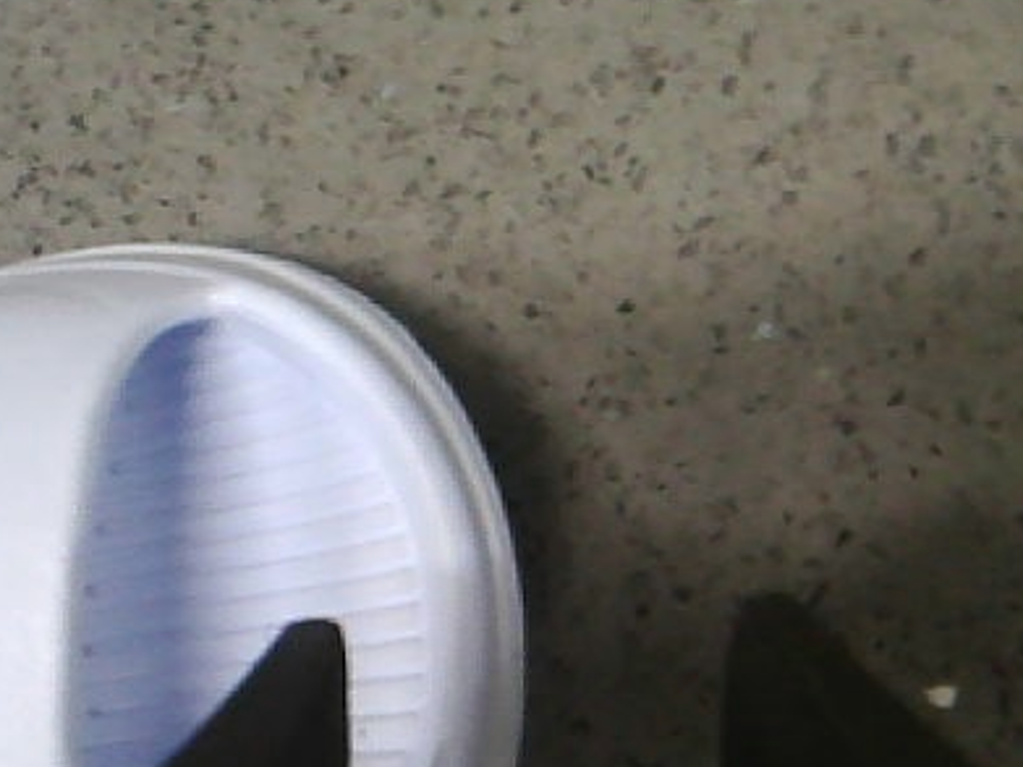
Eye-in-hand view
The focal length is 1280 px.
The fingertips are 0.053 metres off the countertop.
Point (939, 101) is 0.000 metres above the countertop.
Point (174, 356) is 0.021 metres above the countertop.
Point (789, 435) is 0.000 metres above the countertop.
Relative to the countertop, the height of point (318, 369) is 0.023 metres.
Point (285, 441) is 0.016 metres above the countertop.
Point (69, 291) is 0.029 metres above the countertop.
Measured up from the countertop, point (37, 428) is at 0.041 metres.
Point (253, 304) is 0.024 metres above the countertop.
